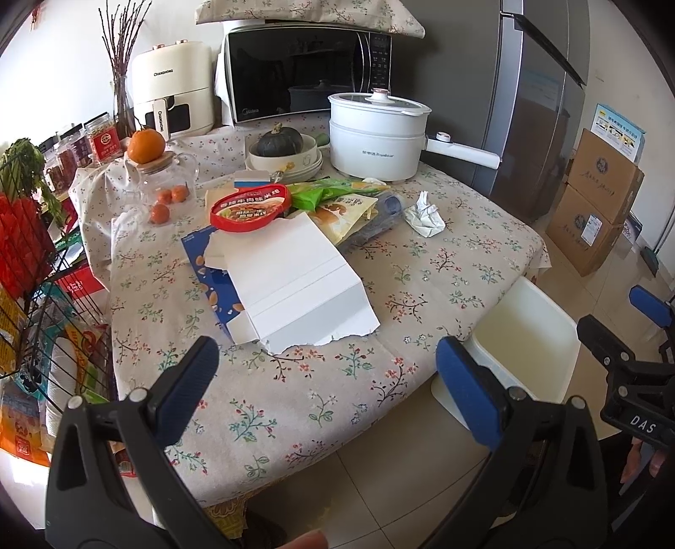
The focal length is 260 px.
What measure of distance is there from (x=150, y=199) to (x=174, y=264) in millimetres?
255

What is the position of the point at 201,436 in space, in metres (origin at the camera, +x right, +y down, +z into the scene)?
(-0.121, 0.167, 0.191)

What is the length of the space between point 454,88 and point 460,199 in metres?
0.393

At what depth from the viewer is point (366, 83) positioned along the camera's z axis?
585 millimetres

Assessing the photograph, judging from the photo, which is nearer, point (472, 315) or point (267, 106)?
point (472, 315)

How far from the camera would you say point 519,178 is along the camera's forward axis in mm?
647

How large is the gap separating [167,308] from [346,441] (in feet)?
0.911

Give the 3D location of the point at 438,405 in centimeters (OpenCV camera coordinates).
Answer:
(25.5, 31.7, 48.8)

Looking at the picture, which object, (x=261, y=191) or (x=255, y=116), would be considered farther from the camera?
(x=255, y=116)

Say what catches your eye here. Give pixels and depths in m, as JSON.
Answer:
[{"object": "yellow snack pouch", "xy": [341, 216], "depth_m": 0.325}, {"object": "crumpled tissue", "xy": [425, 216], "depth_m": 0.391}, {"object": "red noodle-bowl lid", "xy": [252, 207], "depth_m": 0.336}, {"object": "floral tablecloth", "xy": [294, 400], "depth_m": 0.228}, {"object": "white electric pot", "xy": [376, 139], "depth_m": 0.466}, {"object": "green wrapper", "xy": [324, 190], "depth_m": 0.346}]

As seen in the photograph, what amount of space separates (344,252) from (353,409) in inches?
8.97

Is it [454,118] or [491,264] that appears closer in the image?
[491,264]

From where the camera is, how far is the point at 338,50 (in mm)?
502

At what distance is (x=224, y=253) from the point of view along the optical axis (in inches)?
11.77

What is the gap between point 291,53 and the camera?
0.464 metres

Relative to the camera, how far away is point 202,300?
1.035 feet

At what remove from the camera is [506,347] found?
484 millimetres

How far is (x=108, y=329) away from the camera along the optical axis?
334 mm
